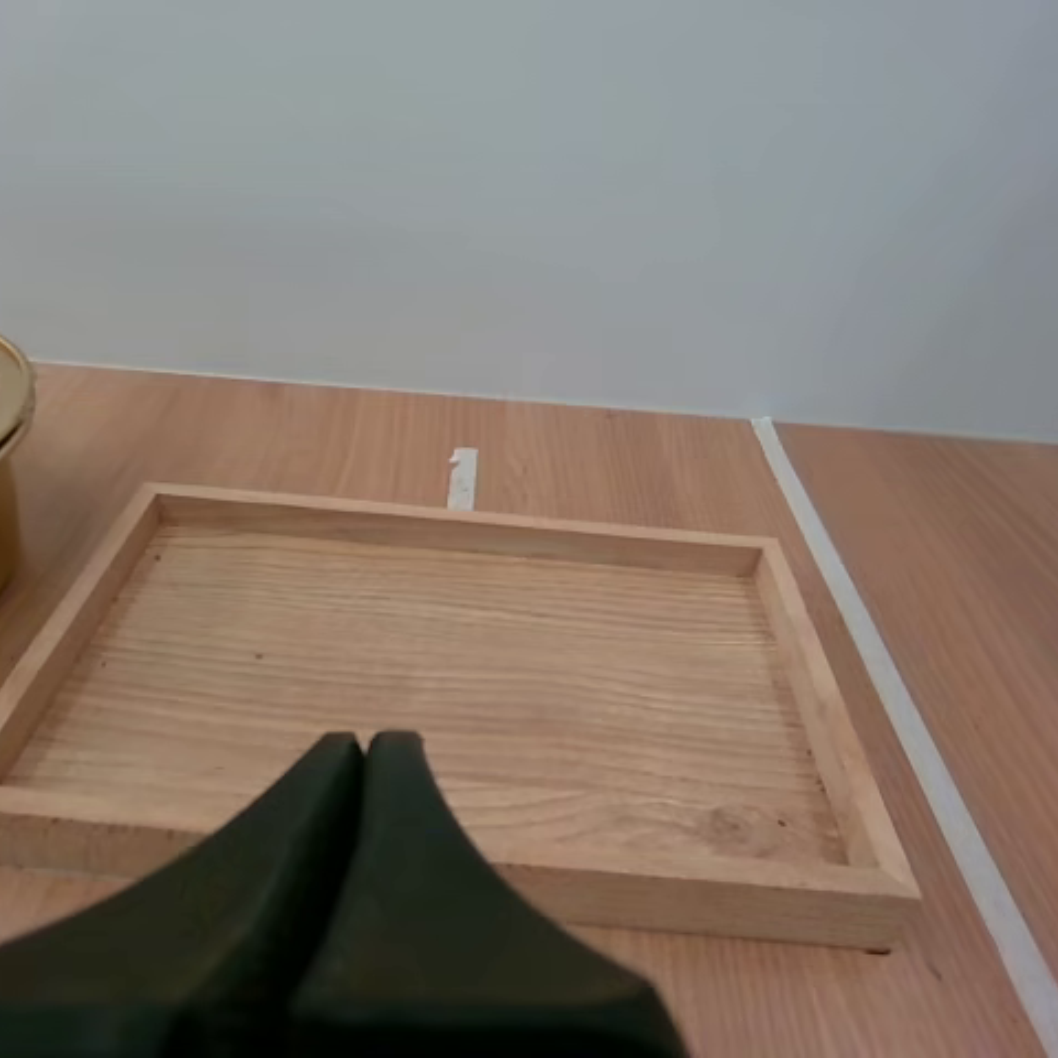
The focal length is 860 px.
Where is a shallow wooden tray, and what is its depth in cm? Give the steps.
Position in the image: (620, 693)
Edge pixels: (15, 671), (860, 747)
Size in pixels = √((860 − 15)² + (747 − 671)²) = 848 px
Physical size ≈ 25.9 cm
Depth = focal length × physical size ÷ size in pixels = 860 × 25.9 ÷ 848 = 26.3 cm
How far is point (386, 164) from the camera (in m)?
0.411
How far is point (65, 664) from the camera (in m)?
0.277
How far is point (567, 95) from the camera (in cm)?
38.9
